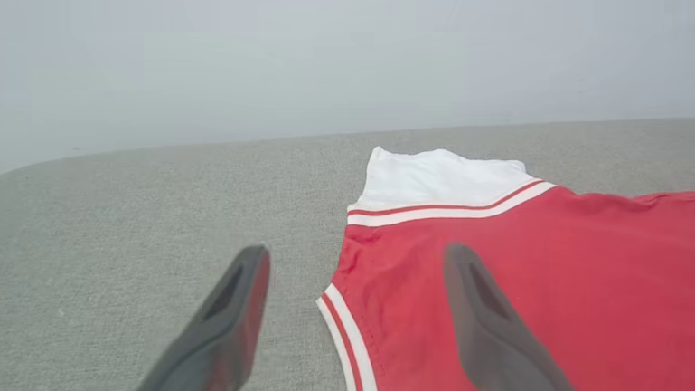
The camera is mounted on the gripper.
Point (55,373) appears at a camera distance of 23.7cm.
Seen from the camera, point (657,169) lies at a depth of 37.7cm.
In this image, the depth of point (513,186) is roughly 34.2cm.
The range from the camera to point (557,125) is 47.8cm.
The 3D distance between point (0,245) and point (156,289) comes to 15.7cm.
The real-world distance between point (657,169) and point (513,186) is approximately 15.0cm.
